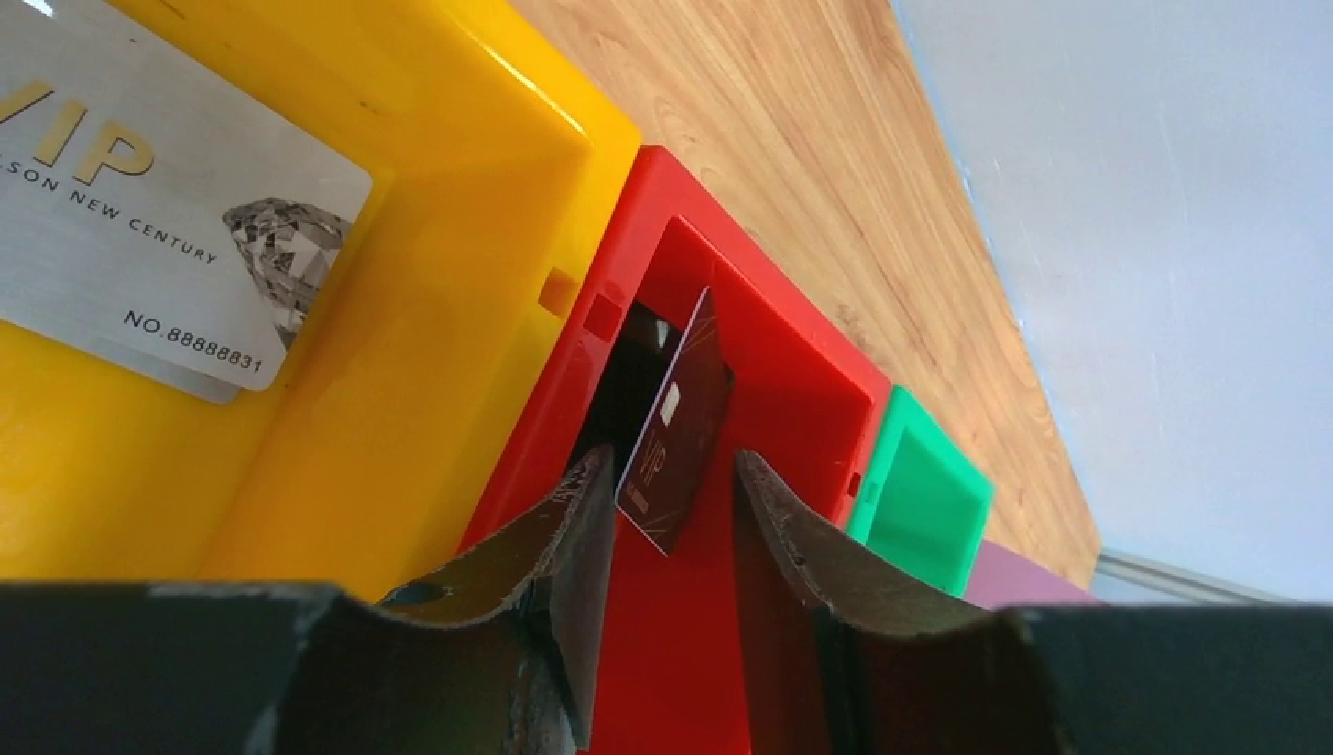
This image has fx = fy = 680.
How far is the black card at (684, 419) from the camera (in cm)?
19.0
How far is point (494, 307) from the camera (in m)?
0.118
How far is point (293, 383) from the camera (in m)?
0.155
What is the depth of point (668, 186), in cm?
13.0
